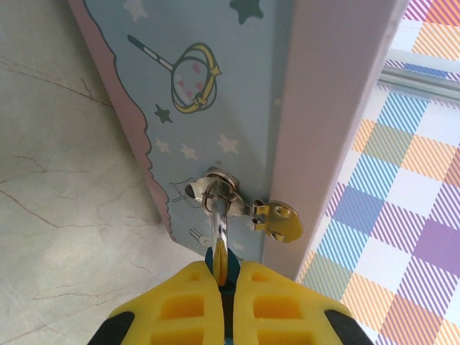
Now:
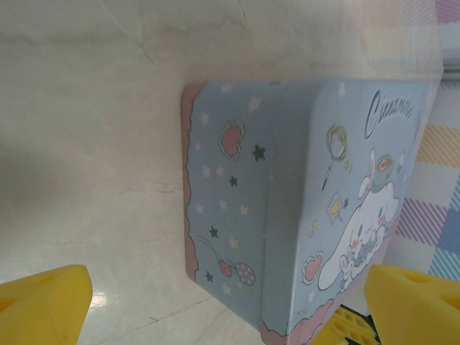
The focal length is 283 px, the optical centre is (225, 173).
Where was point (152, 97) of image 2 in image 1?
out of view
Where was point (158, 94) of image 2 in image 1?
out of view
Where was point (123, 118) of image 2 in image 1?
out of view
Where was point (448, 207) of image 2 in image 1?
[346, 184]
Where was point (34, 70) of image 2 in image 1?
out of view
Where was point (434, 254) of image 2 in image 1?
[329, 223]
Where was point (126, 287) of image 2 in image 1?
out of view
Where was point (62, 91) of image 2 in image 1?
out of view
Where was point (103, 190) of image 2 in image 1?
out of view
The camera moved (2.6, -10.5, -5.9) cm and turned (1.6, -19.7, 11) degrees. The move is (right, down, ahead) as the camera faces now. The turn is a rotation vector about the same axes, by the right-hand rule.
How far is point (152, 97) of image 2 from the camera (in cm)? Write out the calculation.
In image 1: out of view, so can't triangulate
Depth ≈ 13.3 cm
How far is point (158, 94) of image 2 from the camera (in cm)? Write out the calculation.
In image 1: out of view, so can't triangulate
Depth ≈ 13.5 cm
